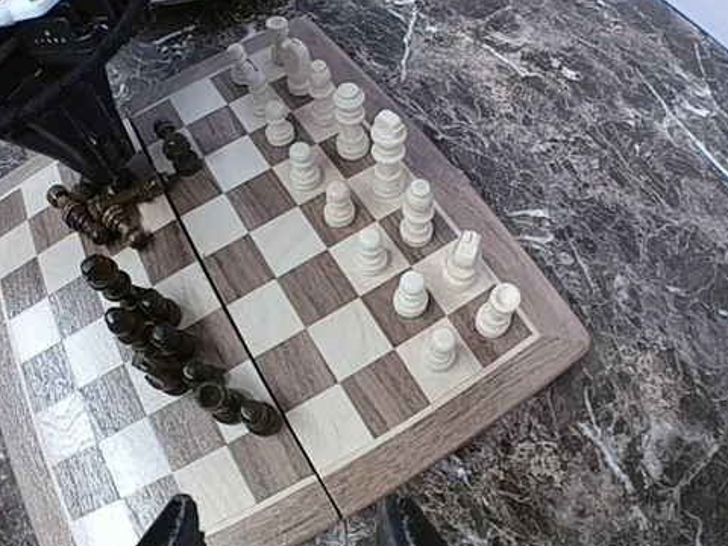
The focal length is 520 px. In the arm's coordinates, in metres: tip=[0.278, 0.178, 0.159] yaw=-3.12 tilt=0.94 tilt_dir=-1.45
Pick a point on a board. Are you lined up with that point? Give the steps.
Board: pixel (307, 335)
Going straight down, the gripper lands at: (330, 512)
Gap right in the image: about -0.009 m
Gap up in the image: about 0.082 m
Image right, in the arm's axes = (cos(yaw), sin(yaw)) = (cos(-3.12), sin(-3.12)) = (-1.000, -0.022)
Image up, in the arm's axes = (-sin(yaw), cos(yaw)) = (0.022, -1.000)
Move = gap right * image right + gap up * image up = -0.009 * (-1.000, -0.022) + 0.082 * (0.022, -1.000) = (0.011, -0.082) m
New position = tip + move = (0.278, 0.178) + (0.011, -0.082) = (0.289, 0.096) m
Distance to move = sqrt(0.011^2 + (-0.082)^2) = 0.083 m
Lined up (within 0.02 m)? 0.083 >= 0.02, so no
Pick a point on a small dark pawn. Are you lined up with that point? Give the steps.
Small dark pawn: pixel (175, 343)
Going straight down, the gripper lands at: (330, 512)
Gap right in the image: about -0.067 m
Gap up in the image: about 0.074 m
Image right, in the arm's axes = (cos(yaw), sin(yaw)) = (cos(-3.12), sin(-3.12)) = (-1.000, -0.022)
Image up, in the arm's axes = (-sin(yaw), cos(yaw)) = (0.022, -1.000)
Move = gap right * image right + gap up * image up = -0.067 * (-1.000, -0.022) + 0.074 * (0.022, -1.000) = (0.069, -0.073) m
New position = tip + move = (0.278, 0.178) + (0.069, -0.073) = (0.347, 0.105) m
Distance to move = sqrt(0.069^2 + (-0.073)^2) = 0.100 m
Lined up (within 0.02 m)? 0.100 >= 0.02, so no
